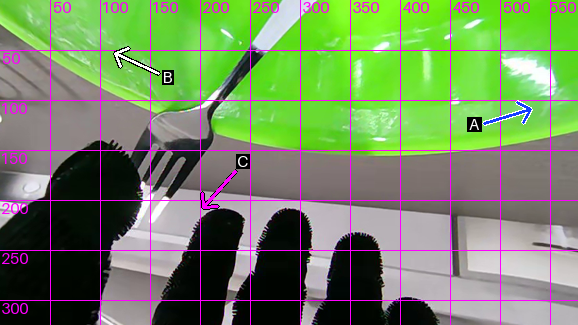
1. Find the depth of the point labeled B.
11.4 cm
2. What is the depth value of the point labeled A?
11.1 cm
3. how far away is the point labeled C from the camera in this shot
40.7 cm
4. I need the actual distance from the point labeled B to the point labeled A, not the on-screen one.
12.2 cm
